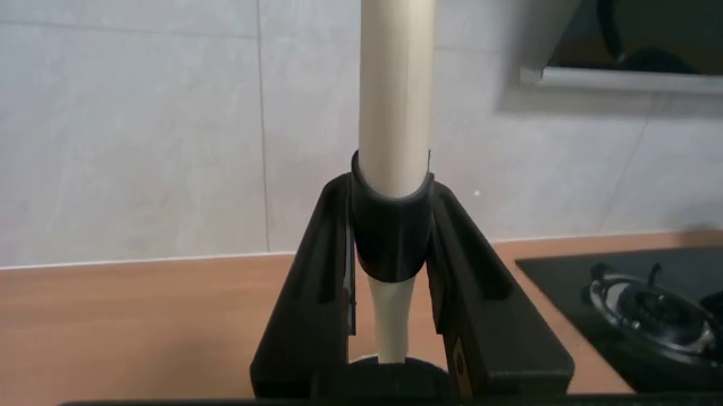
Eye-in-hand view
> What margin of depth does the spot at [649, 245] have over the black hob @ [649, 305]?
~9.7 inches.
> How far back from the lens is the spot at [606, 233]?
~36.9 inches.
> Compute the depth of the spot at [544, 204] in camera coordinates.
~33.0 inches.
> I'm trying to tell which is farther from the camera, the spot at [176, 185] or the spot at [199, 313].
The spot at [176, 185].
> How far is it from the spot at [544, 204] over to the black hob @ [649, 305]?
~10.8 inches.
